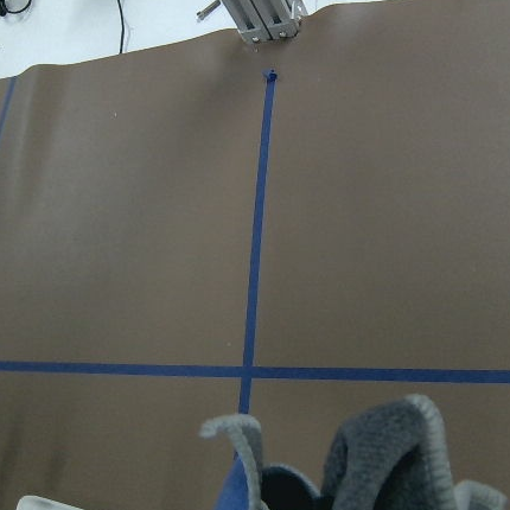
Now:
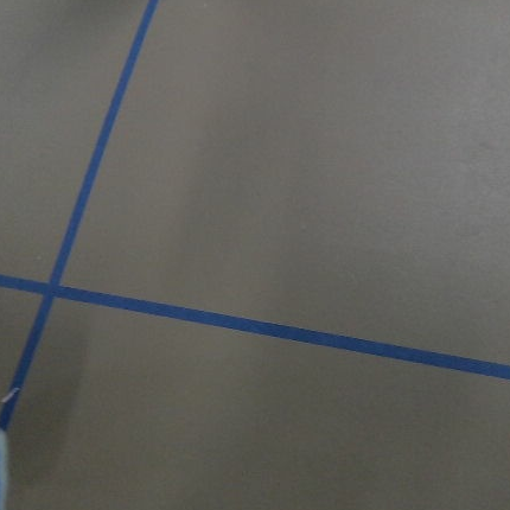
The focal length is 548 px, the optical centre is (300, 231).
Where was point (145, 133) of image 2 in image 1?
[295, 210]
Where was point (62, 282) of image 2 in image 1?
[255, 363]
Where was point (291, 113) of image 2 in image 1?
[429, 161]
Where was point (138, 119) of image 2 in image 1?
[285, 198]
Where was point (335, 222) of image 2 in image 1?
[503, 257]
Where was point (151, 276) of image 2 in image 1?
[336, 344]
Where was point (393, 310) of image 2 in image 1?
out of view
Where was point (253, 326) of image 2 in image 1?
[448, 375]
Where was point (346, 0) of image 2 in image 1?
[454, 41]
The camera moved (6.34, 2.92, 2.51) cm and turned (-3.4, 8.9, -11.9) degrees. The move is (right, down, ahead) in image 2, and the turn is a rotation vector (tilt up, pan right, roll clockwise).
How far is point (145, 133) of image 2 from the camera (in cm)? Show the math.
Same point in image 1: (295, 210)
Lens distortion: small
With the camera's turn undone = (295, 210) rotated by (3.4, -8.9, 11.9) degrees = (217, 167)
Disparity in x = 217 - 145 = 72 px
Pixels from centre = 217 - 300 = -83 px
Depth = (focal length · move right - pixels from centre · move ahead) / disparity = (548 · 6.34 - (-83) · 2.51) / 72 = (3474.32 - (-208.33)) / 72 = 3682.65 / 72 = 51.1 cm
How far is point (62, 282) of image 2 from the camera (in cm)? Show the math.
Same point in image 1: (255, 363)
Lens distortion: small
With the camera's turn undone = (255, 363) rotated by (3.4, -8.9, 11.9) degrees = (145, 311)
Disparity in x = 145 - 62 = 83 px
Pixels from centre = 145 - 300 = -155 px
Depth = (focal length · move right - pixels from centre · move ahead) / disparity = (548 · 6.34 - (-155) · 2.51) / 83 = (3474.32 - (-389.05)) / 83 = 3863.37 / 83 = 46.5 cm
